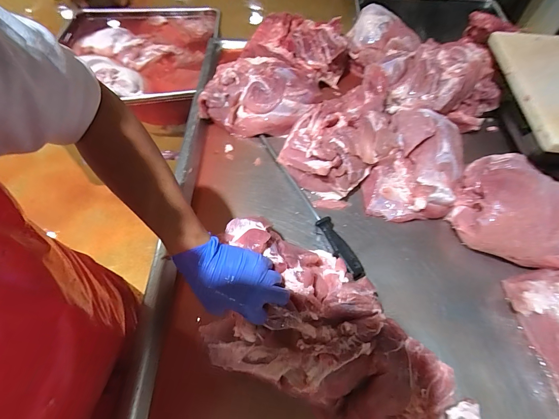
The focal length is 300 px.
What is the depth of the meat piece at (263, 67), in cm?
74.7
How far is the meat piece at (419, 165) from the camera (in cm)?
59.5
